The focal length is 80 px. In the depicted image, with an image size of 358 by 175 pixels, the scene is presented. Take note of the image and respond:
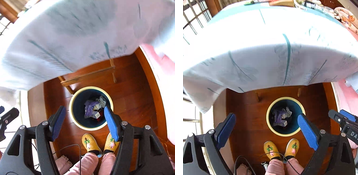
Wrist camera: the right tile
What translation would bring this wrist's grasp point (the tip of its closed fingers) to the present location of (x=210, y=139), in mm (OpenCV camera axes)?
(-49, 6, -77)

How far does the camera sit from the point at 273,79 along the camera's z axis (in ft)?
0.732

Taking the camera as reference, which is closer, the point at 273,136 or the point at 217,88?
the point at 217,88

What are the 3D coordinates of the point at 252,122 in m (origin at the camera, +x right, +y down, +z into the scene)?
(-0.176, 0.348, 0.764)

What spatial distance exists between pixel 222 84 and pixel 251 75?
99 mm

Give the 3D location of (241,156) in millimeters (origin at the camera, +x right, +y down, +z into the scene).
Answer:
(-302, 742, 627)

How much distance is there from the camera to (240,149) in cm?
65.8

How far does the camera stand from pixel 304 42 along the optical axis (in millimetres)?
122

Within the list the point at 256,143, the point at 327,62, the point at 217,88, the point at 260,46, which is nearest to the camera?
the point at 260,46

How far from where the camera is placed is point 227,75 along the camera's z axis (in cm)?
17.4

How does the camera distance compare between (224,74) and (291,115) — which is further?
(291,115)

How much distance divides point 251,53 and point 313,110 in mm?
872

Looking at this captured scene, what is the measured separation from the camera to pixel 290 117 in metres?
0.691

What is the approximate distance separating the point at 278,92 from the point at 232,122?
783mm

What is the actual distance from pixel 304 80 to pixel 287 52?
136 mm

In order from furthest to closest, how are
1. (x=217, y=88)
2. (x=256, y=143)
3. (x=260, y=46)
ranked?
(x=256, y=143), (x=217, y=88), (x=260, y=46)

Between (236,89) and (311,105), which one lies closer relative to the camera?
(236,89)

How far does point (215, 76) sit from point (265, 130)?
2.374ft

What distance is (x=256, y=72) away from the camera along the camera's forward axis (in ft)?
0.587

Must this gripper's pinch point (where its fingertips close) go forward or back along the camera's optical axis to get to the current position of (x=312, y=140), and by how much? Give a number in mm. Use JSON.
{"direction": "back", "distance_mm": 63}

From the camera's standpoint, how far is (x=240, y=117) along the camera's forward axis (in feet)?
2.561

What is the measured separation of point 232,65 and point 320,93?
973mm

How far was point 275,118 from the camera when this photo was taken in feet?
2.160

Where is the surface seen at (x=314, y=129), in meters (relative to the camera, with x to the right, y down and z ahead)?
(0.049, 0.045, 0.073)

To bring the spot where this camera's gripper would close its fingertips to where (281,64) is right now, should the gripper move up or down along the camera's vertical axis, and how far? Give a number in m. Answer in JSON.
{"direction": "up", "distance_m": 0.088}

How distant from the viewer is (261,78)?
8.20 inches

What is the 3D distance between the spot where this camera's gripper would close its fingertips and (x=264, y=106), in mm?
706
